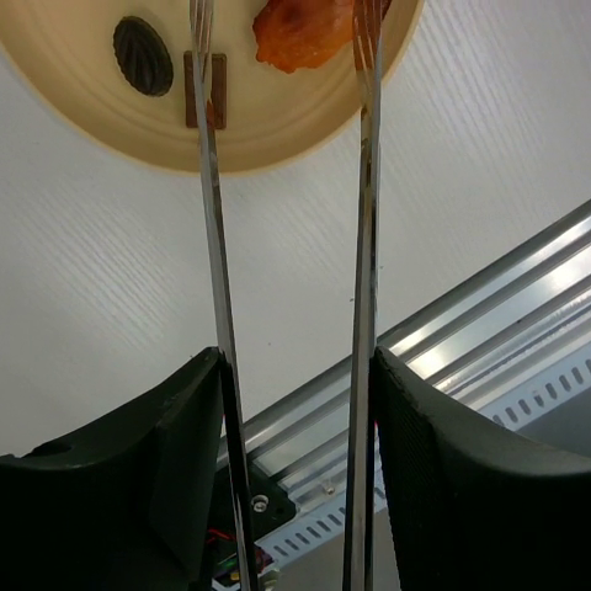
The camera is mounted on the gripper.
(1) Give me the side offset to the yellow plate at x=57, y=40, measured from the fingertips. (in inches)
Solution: Left by 4.4 inches
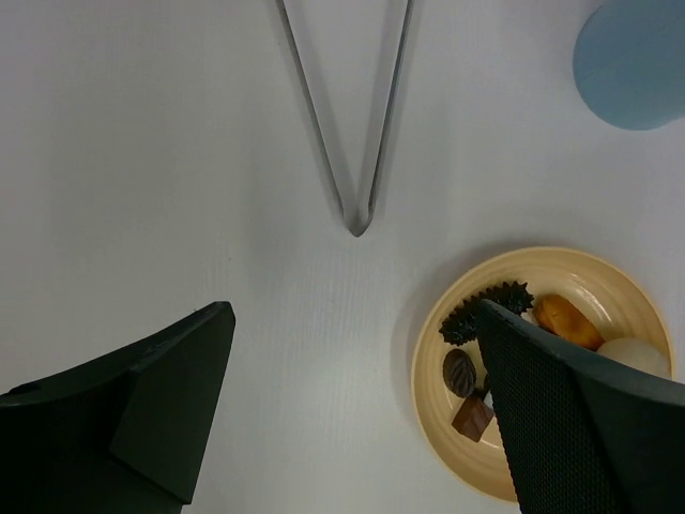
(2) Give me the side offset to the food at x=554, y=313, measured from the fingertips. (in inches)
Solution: Right by 6.1 inches
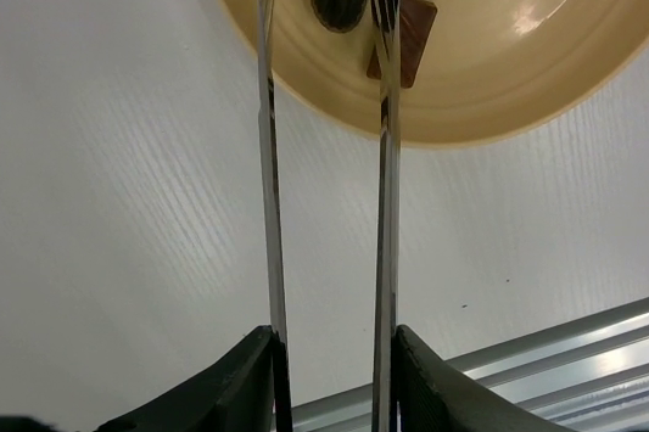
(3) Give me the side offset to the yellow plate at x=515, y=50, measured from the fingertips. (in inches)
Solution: Right by 3.2 inches
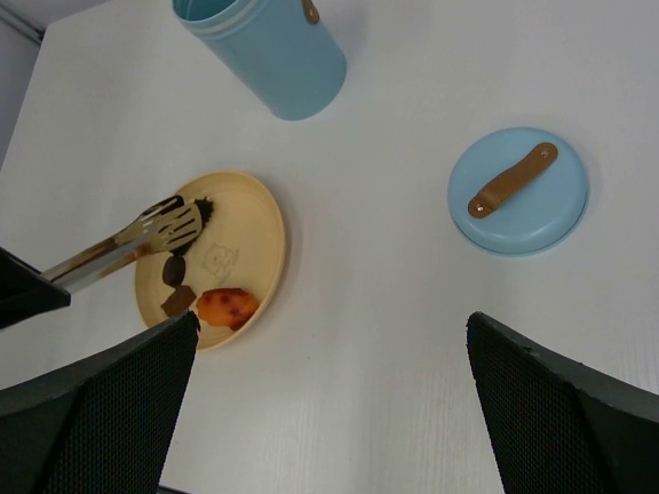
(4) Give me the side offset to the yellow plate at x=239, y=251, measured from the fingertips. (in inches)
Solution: Left by 4.0 inches
